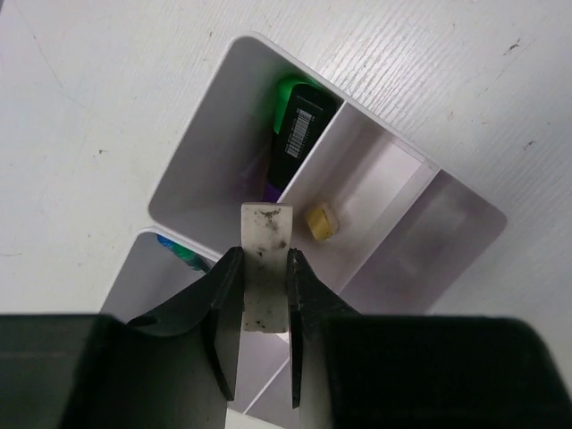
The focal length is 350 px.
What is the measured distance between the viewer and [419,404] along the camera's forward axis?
0.029 metres

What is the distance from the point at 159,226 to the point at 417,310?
20.0 centimetres

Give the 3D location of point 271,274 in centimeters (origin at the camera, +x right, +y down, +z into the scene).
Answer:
(-0.3, 2.3, 14.4)

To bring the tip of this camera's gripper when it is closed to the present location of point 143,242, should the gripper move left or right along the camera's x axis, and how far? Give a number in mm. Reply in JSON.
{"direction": "left", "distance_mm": 63}

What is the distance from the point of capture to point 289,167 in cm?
20.5

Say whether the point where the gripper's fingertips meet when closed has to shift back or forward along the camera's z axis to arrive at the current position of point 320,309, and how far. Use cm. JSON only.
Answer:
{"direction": "back", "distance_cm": 6.6}

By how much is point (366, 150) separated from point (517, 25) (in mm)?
116

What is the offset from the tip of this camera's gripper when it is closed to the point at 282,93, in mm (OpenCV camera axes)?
(7, -84, 41)

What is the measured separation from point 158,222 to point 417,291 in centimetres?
19.5

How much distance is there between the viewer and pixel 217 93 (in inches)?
5.88

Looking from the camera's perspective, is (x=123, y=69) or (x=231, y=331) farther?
(x=123, y=69)

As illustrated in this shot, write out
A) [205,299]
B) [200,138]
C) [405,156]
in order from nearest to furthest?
[205,299]
[200,138]
[405,156]

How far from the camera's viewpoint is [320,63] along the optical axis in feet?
0.835

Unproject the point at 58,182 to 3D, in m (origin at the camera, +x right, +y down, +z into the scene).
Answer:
(-0.226, -0.036, 0.357)

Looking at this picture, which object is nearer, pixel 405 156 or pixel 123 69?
pixel 405 156

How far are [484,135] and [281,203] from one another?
0.165 meters

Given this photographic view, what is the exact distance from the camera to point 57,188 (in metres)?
0.358

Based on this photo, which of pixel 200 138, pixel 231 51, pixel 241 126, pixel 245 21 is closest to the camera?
pixel 231 51

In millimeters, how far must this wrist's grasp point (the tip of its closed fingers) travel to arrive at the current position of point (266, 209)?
21

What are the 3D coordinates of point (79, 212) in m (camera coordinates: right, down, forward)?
(-0.203, -0.006, 0.355)

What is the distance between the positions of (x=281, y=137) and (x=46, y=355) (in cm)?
17.3

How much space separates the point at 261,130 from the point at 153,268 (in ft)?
0.347

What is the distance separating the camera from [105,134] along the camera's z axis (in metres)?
0.327

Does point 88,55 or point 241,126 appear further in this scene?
point 88,55

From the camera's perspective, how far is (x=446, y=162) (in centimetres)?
24.0

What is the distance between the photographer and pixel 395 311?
26.9 centimetres

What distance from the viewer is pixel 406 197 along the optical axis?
0.193 meters
